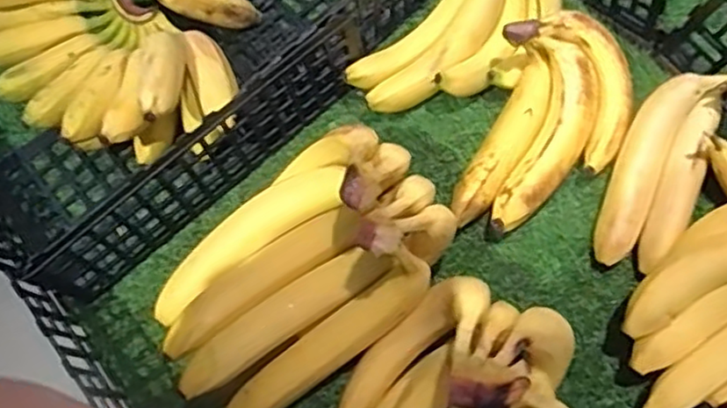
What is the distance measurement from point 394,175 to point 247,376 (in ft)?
0.701

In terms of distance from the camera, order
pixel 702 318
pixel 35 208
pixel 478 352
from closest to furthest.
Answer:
pixel 478 352 < pixel 702 318 < pixel 35 208

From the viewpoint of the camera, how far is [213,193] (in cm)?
65.9

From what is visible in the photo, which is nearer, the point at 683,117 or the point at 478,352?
the point at 478,352

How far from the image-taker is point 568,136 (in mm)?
614

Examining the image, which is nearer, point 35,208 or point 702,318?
point 702,318

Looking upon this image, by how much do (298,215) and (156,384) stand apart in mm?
201

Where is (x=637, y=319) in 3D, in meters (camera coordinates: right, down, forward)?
(0.221, 0.093, 0.541)

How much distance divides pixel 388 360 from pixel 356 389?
0.037 meters

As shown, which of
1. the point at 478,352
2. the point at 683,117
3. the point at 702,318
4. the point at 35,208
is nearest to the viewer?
the point at 478,352

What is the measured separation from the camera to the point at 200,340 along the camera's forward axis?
1.781 feet

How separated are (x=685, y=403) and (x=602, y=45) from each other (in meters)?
0.319

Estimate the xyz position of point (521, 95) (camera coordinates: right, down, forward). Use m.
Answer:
(0.150, -0.104, 0.627)

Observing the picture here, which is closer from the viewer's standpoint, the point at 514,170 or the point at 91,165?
the point at 514,170

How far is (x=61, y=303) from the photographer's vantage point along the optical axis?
616mm

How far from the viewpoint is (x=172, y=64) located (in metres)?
0.610

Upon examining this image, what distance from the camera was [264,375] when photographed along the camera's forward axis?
0.572 metres

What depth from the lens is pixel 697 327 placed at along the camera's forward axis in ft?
1.755

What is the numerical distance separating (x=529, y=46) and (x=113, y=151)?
1.412 feet

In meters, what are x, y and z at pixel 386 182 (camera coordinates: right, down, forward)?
(0.020, -0.018, 0.563)

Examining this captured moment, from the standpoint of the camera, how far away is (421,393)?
1.734 feet

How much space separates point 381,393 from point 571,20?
381 mm

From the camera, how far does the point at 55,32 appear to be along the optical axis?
0.677 m
